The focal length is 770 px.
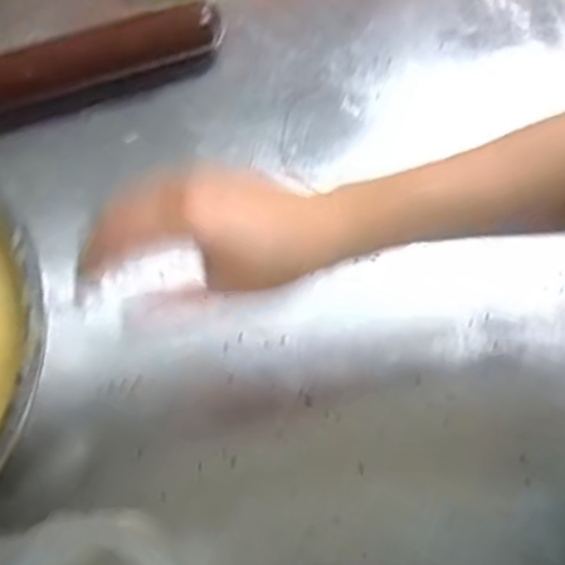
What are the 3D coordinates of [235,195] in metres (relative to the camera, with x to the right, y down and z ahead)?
(-0.023, -0.044, 0.392)

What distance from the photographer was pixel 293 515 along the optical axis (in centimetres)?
47.6

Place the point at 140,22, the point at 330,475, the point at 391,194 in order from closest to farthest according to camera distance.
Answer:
the point at 391,194 < the point at 330,475 < the point at 140,22

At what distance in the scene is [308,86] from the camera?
0.600 m

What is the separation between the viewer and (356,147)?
0.583 m

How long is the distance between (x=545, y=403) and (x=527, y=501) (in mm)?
66

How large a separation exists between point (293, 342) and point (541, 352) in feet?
0.552

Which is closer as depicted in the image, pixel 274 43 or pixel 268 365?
pixel 268 365

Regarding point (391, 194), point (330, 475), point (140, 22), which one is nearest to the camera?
point (391, 194)

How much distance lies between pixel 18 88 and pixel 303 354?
297 mm

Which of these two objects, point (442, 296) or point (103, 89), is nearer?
point (442, 296)

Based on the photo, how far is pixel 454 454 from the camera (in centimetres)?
48.3

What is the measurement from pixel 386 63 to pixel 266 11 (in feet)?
0.368

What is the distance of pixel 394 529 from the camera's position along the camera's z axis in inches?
18.40

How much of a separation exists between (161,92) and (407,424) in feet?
1.054

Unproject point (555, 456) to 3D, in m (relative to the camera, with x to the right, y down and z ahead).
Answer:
(0.175, 0.111, 0.478)

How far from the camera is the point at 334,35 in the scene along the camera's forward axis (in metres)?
0.621

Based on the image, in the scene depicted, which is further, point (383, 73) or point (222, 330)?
point (383, 73)

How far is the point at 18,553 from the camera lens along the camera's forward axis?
0.404 metres

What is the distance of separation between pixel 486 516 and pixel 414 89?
0.323m

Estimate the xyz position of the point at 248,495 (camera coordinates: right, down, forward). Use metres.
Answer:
(-0.021, 0.134, 0.481)

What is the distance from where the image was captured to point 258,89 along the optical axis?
0.608m

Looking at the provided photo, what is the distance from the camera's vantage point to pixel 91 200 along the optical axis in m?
0.591
